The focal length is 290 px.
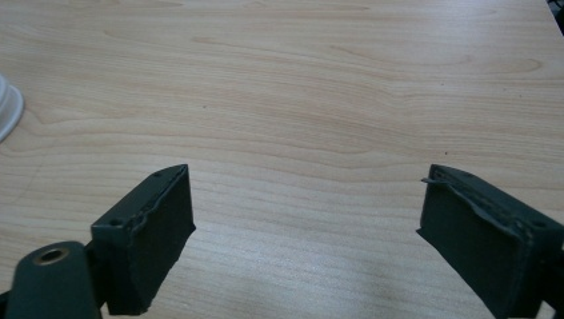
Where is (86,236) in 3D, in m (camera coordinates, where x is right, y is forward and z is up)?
(-0.102, 0.149, -0.040)

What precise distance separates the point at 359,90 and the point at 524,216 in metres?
0.142

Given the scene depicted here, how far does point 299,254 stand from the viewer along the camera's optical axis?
136 mm

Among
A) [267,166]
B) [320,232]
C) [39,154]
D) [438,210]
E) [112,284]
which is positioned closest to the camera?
[112,284]

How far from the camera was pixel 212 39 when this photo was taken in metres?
0.243

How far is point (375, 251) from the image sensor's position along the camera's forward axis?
0.134m

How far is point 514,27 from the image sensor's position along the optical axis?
21.7cm

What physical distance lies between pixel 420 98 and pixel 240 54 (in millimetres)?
135

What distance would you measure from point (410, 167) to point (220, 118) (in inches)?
4.67

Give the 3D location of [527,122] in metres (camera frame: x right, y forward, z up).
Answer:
(0.142, 0.167, 0.022)

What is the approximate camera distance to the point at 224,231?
0.145m

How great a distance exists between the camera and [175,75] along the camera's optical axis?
0.219 metres

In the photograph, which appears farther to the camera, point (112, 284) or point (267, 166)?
point (267, 166)

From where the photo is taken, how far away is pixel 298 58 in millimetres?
218

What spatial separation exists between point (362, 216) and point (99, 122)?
0.182 metres

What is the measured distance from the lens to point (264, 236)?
0.142 meters

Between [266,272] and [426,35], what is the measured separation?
207mm

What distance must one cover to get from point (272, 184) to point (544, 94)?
6.94 inches

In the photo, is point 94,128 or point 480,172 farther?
point 94,128

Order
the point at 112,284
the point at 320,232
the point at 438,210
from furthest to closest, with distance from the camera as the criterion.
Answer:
the point at 320,232, the point at 438,210, the point at 112,284

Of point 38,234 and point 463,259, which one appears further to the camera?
point 38,234

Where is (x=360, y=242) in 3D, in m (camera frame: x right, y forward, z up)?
(0.037, 0.137, -0.039)

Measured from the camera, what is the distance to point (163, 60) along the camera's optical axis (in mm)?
232
